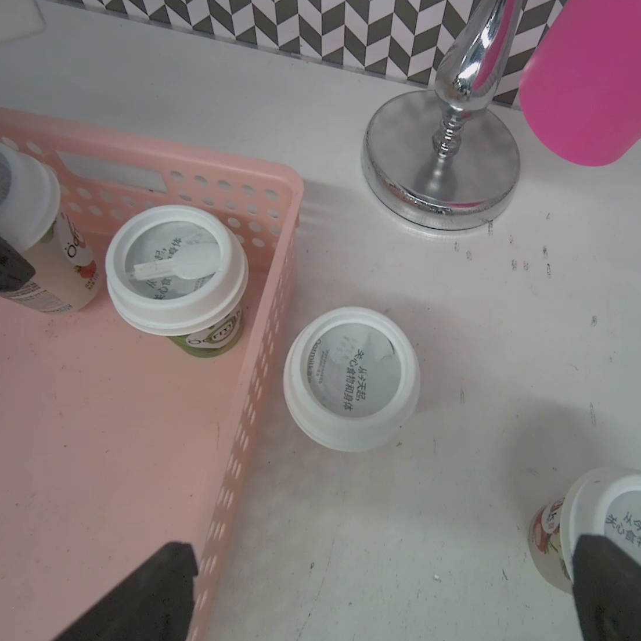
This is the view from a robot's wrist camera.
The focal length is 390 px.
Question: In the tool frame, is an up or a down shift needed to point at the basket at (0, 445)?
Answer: Down.

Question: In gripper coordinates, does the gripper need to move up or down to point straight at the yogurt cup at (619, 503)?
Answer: Down.

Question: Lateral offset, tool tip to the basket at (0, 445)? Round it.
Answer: Left 22 cm.

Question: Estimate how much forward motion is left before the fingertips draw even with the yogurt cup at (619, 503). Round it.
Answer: 8 cm.

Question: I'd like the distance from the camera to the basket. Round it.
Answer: 23 cm.

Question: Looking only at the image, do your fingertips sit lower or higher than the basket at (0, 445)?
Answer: Lower.

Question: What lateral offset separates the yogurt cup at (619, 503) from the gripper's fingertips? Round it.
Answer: Right 12 cm.

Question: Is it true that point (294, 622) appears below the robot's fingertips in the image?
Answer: Yes.

